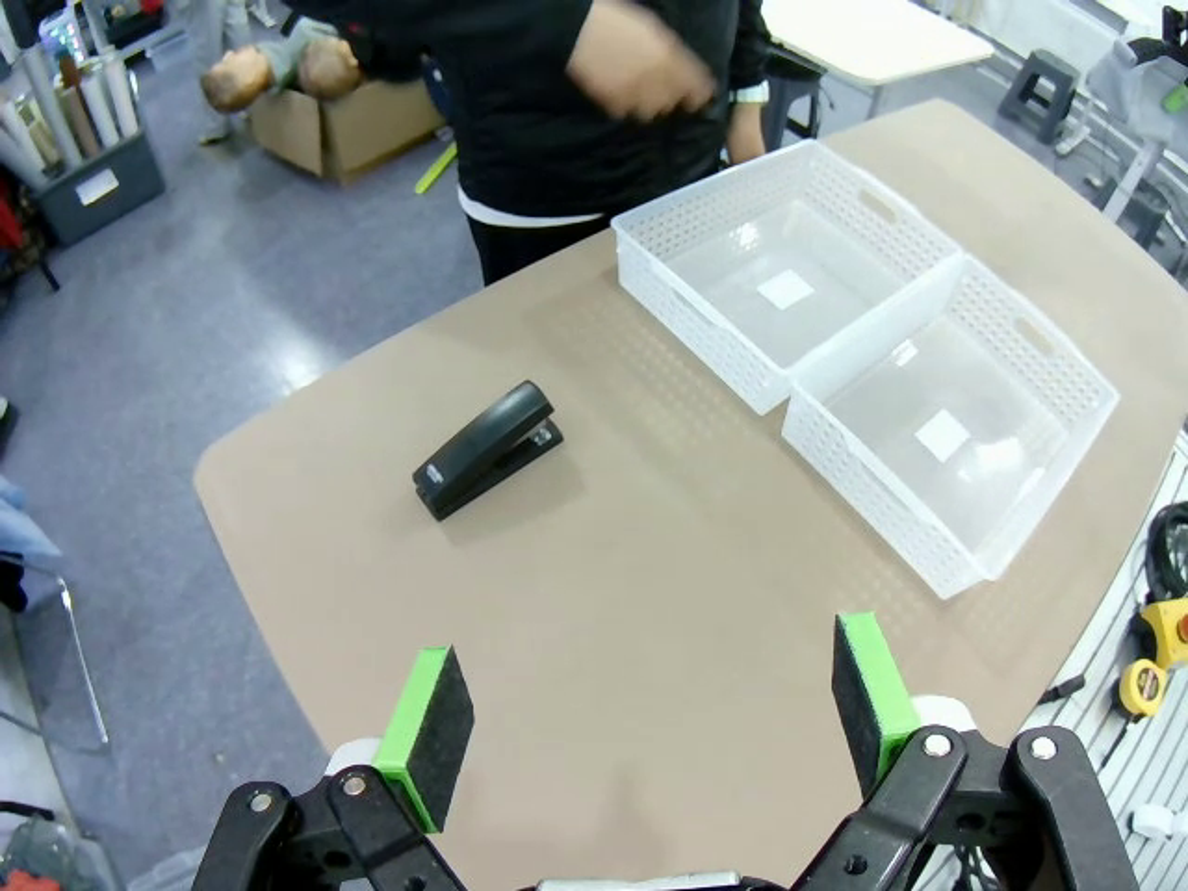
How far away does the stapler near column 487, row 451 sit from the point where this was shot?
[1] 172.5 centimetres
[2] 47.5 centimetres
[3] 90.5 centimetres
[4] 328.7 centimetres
2
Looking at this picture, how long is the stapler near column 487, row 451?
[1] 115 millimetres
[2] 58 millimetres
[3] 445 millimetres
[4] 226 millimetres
1
